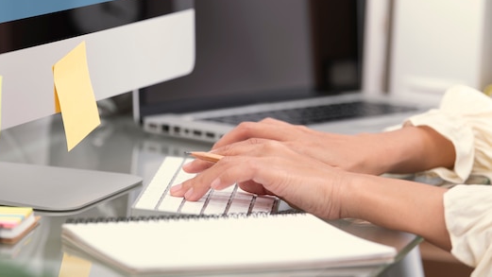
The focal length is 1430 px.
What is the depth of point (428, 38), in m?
1.747
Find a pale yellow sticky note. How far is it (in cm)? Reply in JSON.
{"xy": [76, 95], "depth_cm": 116.7}
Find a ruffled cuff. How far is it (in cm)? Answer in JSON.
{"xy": [455, 137], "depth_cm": 130.9}
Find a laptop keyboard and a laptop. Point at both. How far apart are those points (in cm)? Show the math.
Laptop keyboard: at (318, 112), depth ~ 154.1 cm
Laptop: at (275, 12), depth ~ 161.9 cm
Gap in the image plane ~ 11.9 cm
Depth gap = 161.9 - 154.1 = 7.8 cm
Straight-line distance = sqrt(gap in the image plane**2 + depth gap**2) = sqrt(11.9**2 + 7.8**2) = 14.2 cm
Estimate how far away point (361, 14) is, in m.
1.753
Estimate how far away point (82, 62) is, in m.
1.179
